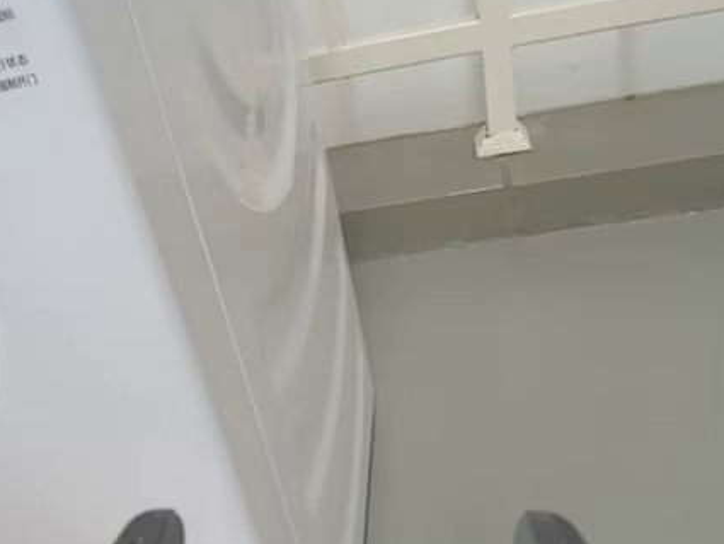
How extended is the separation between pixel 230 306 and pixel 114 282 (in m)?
0.081

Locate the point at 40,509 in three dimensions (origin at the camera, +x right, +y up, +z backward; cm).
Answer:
(-16.0, -11.4, -39.1)

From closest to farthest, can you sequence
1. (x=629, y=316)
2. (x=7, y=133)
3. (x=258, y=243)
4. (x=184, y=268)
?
(x=7, y=133) < (x=184, y=268) < (x=258, y=243) < (x=629, y=316)

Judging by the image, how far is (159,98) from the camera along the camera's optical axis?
1.168 ft

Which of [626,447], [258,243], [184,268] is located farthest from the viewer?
[626,447]

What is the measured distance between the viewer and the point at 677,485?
72.1cm

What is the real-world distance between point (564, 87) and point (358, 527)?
93.2 centimetres

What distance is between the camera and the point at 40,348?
1.143ft

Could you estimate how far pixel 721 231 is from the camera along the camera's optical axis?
111.8cm

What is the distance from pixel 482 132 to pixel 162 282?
41.92 inches

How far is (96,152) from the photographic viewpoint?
1.020 feet

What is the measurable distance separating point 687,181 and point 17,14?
102.1cm

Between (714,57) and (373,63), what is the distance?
521 mm

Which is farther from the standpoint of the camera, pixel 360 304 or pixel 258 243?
pixel 360 304

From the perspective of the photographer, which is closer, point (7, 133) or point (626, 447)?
point (7, 133)

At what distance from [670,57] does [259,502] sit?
118.6 centimetres

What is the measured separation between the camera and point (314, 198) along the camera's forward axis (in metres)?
0.702

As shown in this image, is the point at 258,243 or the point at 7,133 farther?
the point at 258,243

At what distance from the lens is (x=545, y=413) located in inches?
33.25

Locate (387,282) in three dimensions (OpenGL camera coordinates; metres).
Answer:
(0.032, -0.016, -1.170)

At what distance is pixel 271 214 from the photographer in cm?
53.2

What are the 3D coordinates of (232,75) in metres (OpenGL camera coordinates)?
(-0.072, 0.104, -0.487)

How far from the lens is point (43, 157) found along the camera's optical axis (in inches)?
12.27
